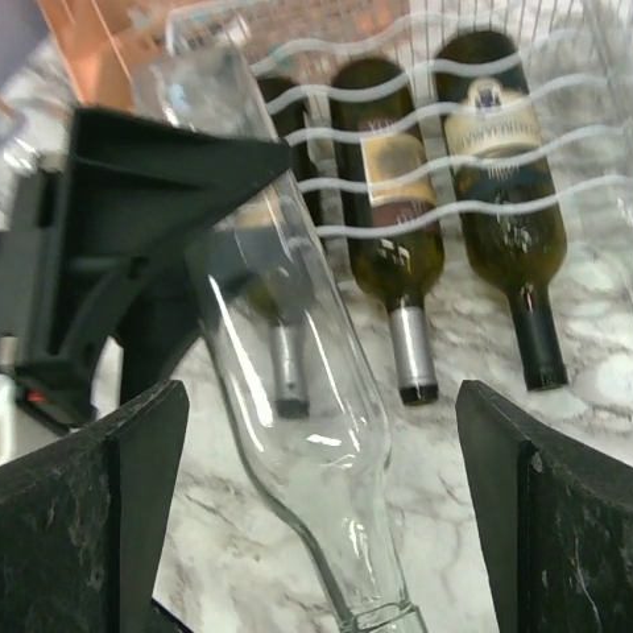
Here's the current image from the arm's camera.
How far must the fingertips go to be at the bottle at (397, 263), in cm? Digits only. 28.0
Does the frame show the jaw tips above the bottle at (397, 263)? no
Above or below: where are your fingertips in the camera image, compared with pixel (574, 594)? above
